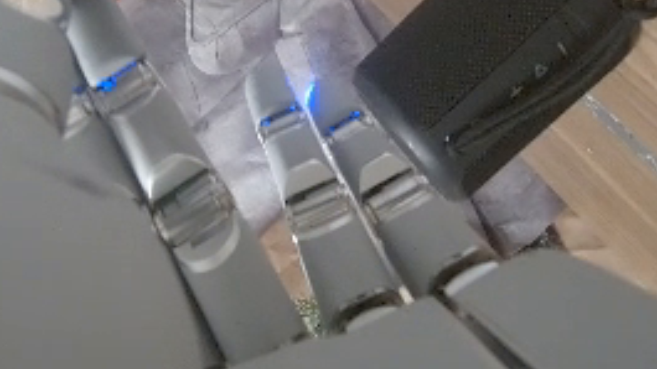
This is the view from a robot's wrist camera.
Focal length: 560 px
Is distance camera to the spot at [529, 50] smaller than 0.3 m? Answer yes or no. yes
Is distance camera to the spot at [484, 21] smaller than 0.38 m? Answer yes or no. yes
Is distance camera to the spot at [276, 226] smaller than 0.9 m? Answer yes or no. yes
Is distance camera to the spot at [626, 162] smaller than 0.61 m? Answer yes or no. yes
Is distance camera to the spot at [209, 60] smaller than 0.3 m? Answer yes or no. no
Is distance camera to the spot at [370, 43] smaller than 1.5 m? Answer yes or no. yes
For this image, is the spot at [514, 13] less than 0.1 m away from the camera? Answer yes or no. no
